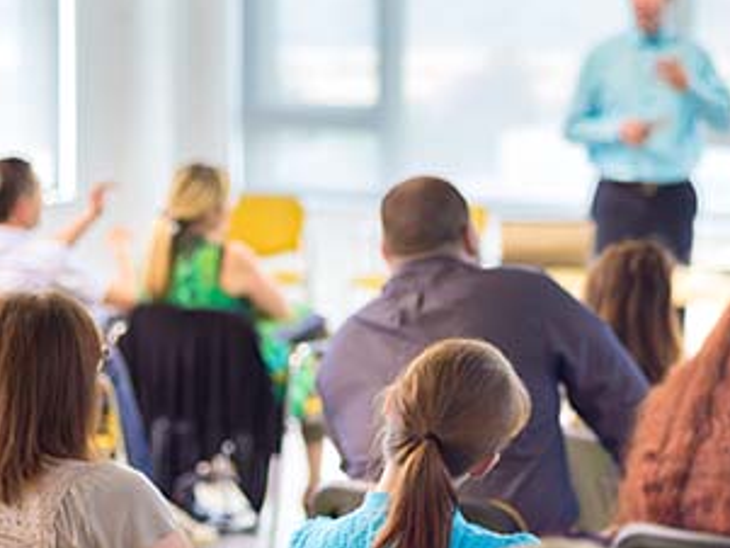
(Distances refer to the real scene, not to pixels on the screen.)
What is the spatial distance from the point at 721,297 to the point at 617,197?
956mm

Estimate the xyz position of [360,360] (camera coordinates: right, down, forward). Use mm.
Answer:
(-10, 184, 4647)

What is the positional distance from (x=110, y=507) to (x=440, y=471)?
2.36 feet

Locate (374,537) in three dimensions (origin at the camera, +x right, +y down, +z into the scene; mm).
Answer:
(13, 351, 2896)

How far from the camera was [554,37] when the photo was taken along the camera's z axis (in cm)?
1081

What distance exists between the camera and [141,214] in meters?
11.8

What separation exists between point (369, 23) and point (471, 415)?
28.1 ft

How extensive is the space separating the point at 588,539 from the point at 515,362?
0.45m

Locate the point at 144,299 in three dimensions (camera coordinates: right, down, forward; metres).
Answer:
(-0.68, 0.08, 6.78)

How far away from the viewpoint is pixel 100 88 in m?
11.7

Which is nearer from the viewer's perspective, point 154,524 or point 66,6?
point 154,524

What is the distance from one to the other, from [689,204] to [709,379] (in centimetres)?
415

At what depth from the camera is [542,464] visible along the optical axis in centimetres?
457

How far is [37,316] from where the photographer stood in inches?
134

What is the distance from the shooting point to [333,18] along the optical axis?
37.6 ft

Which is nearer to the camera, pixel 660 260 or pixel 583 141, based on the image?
pixel 660 260

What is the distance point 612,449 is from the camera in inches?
185

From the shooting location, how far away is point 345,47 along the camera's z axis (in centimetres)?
1146

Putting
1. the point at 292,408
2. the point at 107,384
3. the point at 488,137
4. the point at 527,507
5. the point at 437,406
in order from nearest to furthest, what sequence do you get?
the point at 437,406
the point at 527,507
the point at 107,384
the point at 292,408
the point at 488,137

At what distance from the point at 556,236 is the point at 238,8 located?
4347 millimetres

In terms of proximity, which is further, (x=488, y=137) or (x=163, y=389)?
(x=488, y=137)

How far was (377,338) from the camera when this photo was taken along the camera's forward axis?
463 cm

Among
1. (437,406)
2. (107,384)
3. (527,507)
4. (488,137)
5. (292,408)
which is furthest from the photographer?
(488,137)
